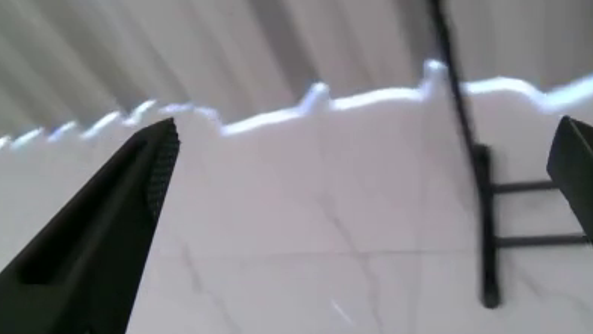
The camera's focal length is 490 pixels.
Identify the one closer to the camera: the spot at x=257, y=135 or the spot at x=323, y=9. spot at x=323, y=9
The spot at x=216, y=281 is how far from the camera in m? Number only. 1.21
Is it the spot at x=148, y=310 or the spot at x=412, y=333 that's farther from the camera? spot at x=148, y=310
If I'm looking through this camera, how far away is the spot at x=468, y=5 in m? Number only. 1.17
